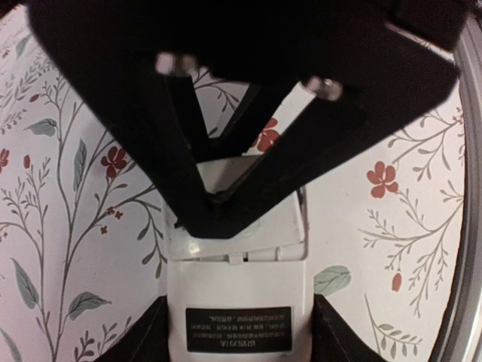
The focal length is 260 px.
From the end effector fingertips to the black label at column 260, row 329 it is 0.7 in.
